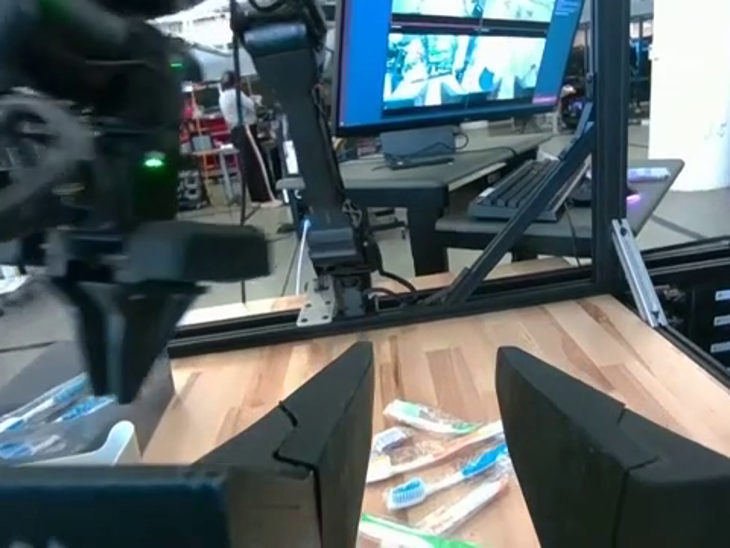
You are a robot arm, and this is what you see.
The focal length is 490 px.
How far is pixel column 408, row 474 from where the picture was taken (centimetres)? The camera is separated from pixel column 408, row 474 by 41.7 cm.
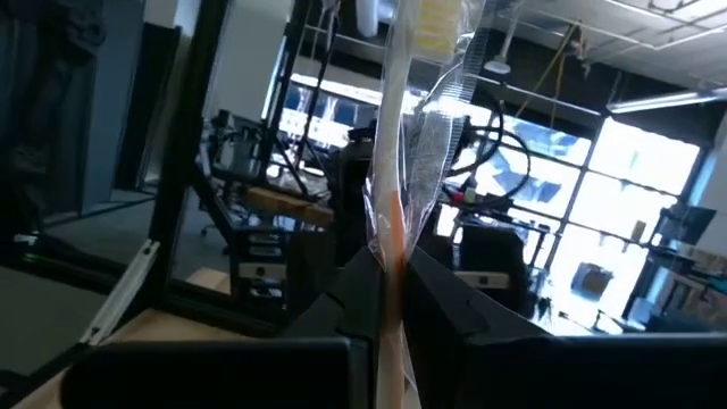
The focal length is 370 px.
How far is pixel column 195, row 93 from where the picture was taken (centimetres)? The camera is separated from pixel column 195, row 93 by 50.9 cm.
